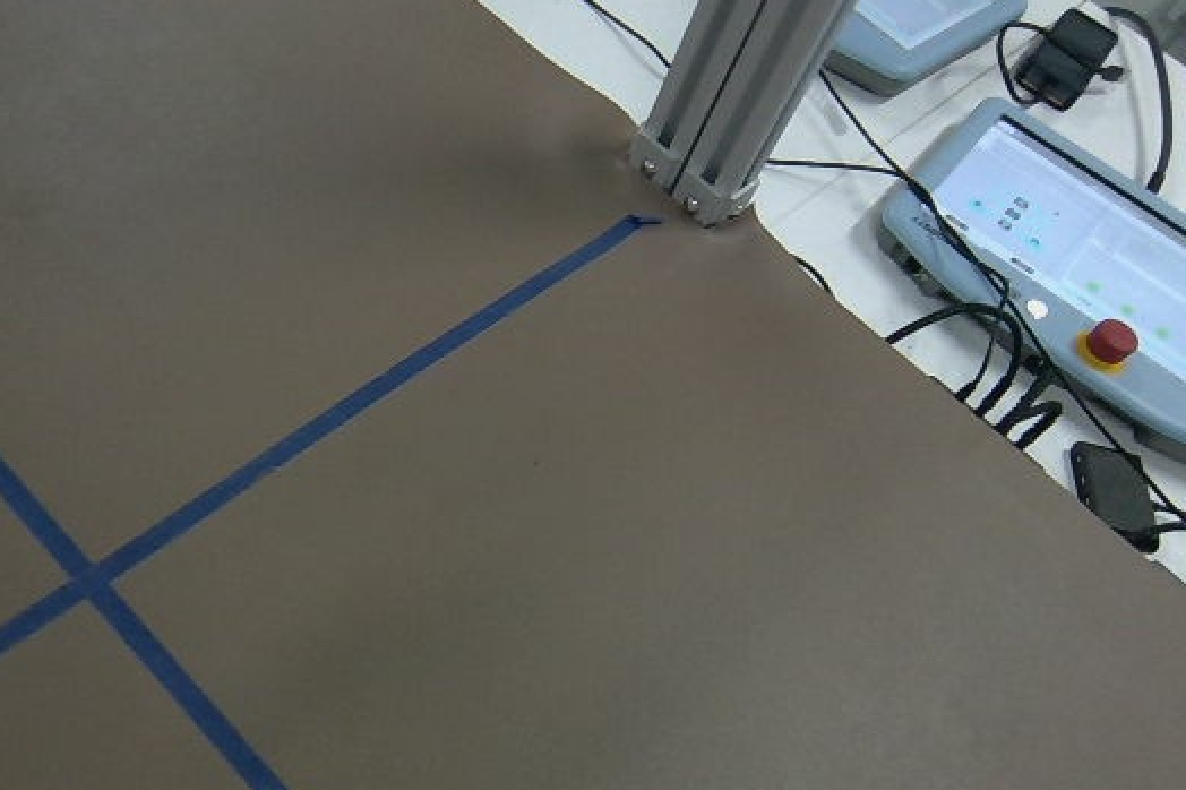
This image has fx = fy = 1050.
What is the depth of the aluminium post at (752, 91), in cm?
52.5
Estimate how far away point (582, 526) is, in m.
0.47
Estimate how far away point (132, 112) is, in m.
0.54
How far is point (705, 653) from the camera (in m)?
0.45
